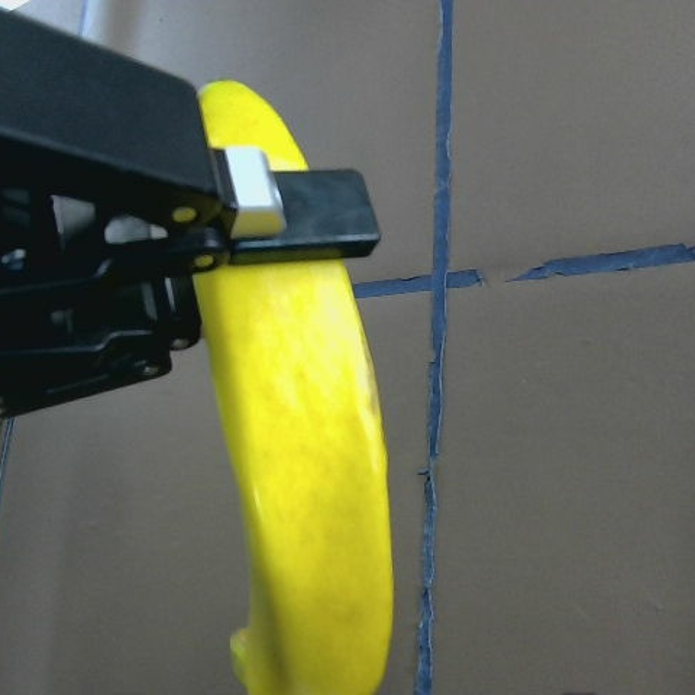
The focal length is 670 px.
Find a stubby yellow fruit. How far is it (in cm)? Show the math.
Position in the image: (283, 326)
Edge pixels: (239, 486), (386, 471)
Size in the image = √((386 - 239)² + (486 - 471)²) = 148 px
Physical size ≈ 3.5 cm
Depth = focal length · physical size / size in the image = 670 · 3.5 / 148 = 15.8 cm
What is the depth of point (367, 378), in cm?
16.5
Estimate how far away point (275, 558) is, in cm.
15.4
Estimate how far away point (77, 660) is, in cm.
48.6
